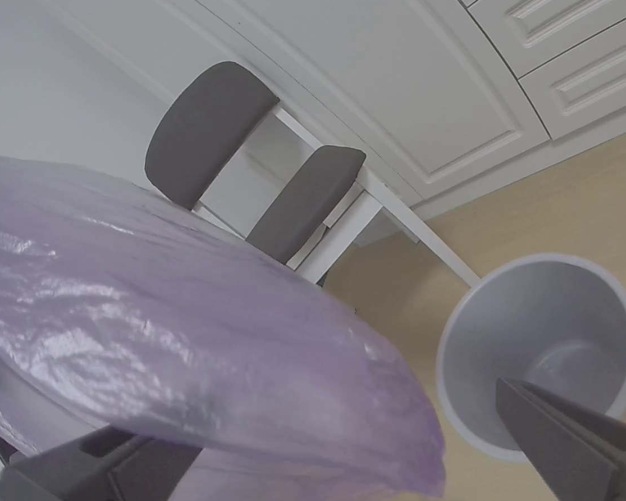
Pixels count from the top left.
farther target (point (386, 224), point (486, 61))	Point (386, 224).
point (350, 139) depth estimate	0.758 metres.
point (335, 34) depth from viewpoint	0.539 metres.
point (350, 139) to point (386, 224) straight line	0.381 metres.
